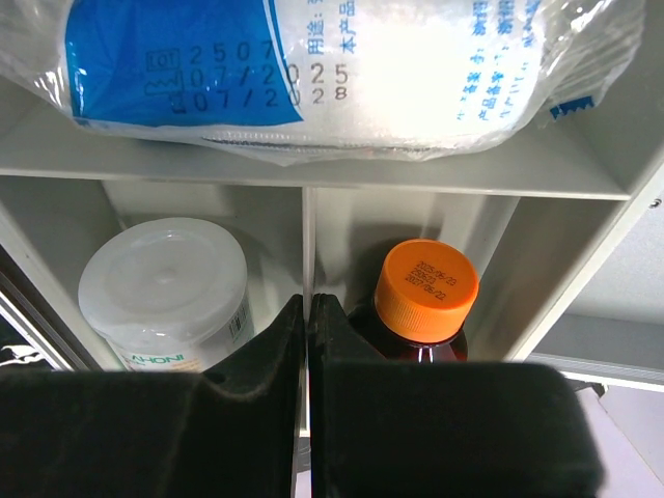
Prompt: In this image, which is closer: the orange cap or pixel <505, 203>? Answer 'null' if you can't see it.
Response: orange cap

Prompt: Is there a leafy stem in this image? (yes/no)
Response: no

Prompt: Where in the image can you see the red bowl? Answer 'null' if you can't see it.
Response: null

